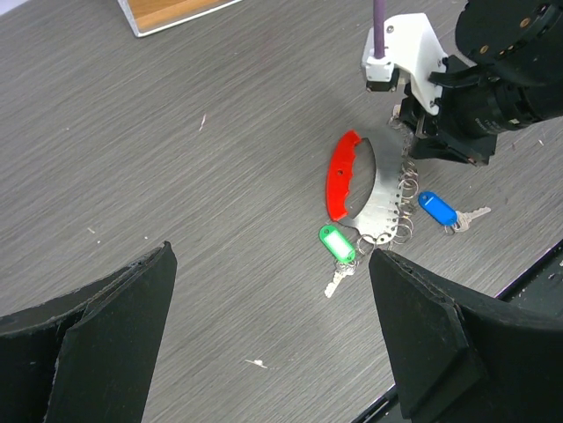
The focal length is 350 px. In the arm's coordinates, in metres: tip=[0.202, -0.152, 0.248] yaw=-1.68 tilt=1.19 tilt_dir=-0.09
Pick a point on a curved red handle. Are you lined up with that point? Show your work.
Curved red handle: at (340, 169)
Going straight down, the gripper lands at: (284, 296)
Gap right in the picture ~ 0.068 m
Gap up in the picture ~ 0.145 m
Picture right, in the arm's axes = (cos(yaw), sin(yaw)) = (cos(-1.68), sin(-1.68)) = (-0.109, -0.994)
Picture up, in the arm's axes = (-sin(yaw), cos(yaw)) = (0.994, -0.109)
Move = gap right * picture right + gap up * picture up = 0.068 * (-0.109, -0.994) + 0.145 * (0.994, -0.109) = (0.137, -0.083) m
Target = tip + move = (0.202, -0.152) + (0.137, -0.083) = (0.339, -0.235) m
Length of the move = sqrt(0.137**2 + (-0.083)**2) = 0.160 m
Lined up (within 0.02 m)? 0.160 >= 0.02, so no
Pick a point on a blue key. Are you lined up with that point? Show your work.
Blue key: at (436, 207)
Going straight down, the gripper lands at: (284, 296)
Gap right in the picture ~ 0.175 m
Gap up in the picture ~ 0.098 m
Picture right, in the arm's axes = (cos(yaw), sin(yaw)) = (cos(-1.68), sin(-1.68)) = (-0.109, -0.994)
Picture up, in the arm's axes = (-sin(yaw), cos(yaw)) = (0.994, -0.109)
Move = gap right * picture right + gap up * picture up = 0.175 * (-0.109, -0.994) + 0.098 * (0.994, -0.109) = (0.078, -0.185) m
Target = tip + move = (0.202, -0.152) + (0.078, -0.185) = (0.280, -0.337) m
Length of the move = sqrt(0.078**2 + (-0.185)**2) = 0.201 m
Lined up (within 0.02 m)? 0.201 >= 0.02, so no
